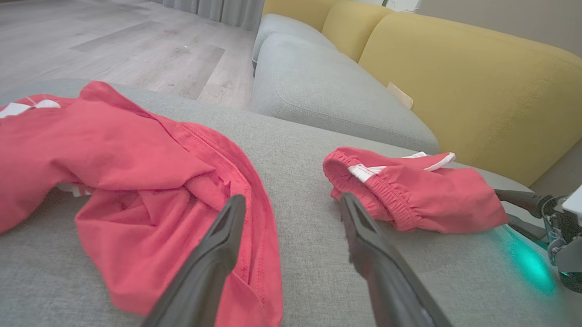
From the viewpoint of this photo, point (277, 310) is 0.139 metres away.
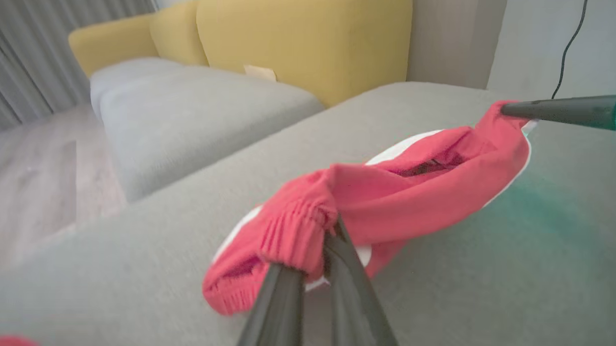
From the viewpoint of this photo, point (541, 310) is 0.169 metres away.
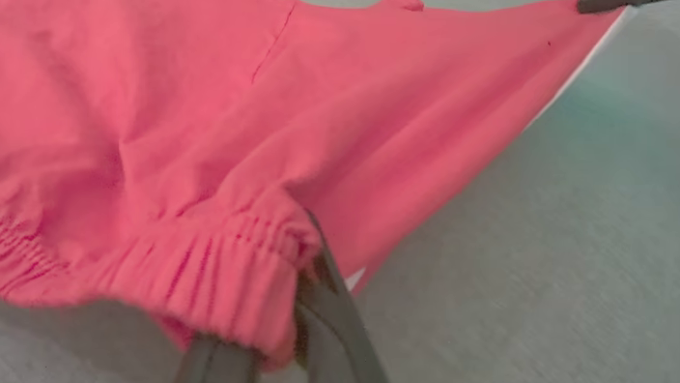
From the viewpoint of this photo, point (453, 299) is 0.196 metres away.
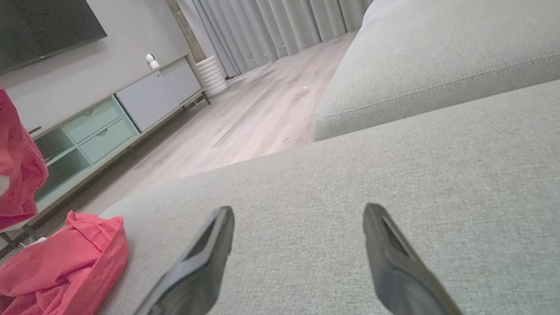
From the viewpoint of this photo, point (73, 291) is 0.267 metres away.
